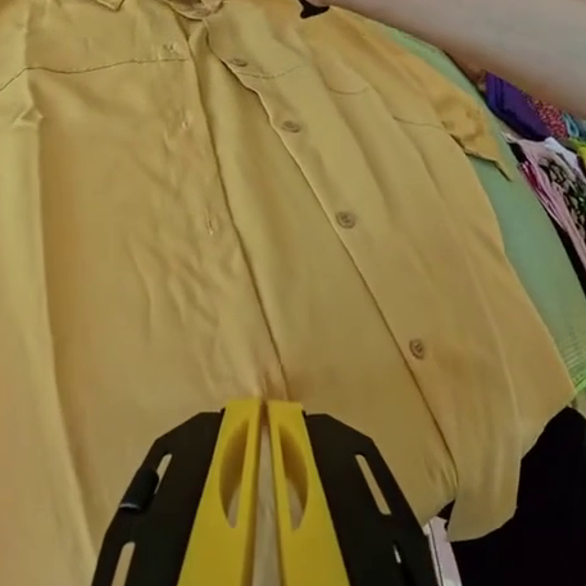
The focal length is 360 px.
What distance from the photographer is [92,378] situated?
0.598 feet

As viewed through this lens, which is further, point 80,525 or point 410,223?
point 410,223

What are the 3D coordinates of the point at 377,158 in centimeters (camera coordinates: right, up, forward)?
(9.6, 15.8, 41.2)

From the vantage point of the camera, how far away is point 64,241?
8.43 inches

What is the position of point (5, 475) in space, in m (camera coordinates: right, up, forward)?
(-0.151, -0.082, 0.133)

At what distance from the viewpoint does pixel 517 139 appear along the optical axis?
2.781 ft

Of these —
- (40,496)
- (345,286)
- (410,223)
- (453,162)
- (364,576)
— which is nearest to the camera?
(364,576)

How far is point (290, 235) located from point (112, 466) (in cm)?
21.7

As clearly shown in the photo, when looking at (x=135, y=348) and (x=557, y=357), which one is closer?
(x=135, y=348)

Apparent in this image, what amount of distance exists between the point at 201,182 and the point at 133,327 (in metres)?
0.14

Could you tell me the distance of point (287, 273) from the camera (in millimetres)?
281

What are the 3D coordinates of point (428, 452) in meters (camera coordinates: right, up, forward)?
(0.119, -0.127, 0.274)

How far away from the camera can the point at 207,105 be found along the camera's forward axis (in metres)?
0.34

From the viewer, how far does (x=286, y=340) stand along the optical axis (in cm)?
25.2

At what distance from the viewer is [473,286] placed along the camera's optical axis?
1.282 ft

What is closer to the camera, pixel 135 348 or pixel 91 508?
pixel 91 508

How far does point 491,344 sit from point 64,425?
0.40 meters

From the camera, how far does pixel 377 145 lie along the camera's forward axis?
1.402 feet

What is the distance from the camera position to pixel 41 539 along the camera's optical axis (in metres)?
0.12

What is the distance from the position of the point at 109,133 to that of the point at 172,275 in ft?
0.48

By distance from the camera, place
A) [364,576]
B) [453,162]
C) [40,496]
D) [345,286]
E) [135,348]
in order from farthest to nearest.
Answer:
[453,162] > [345,286] > [135,348] > [40,496] > [364,576]

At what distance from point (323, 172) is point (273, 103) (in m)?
0.10

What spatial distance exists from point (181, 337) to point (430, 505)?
0.24m
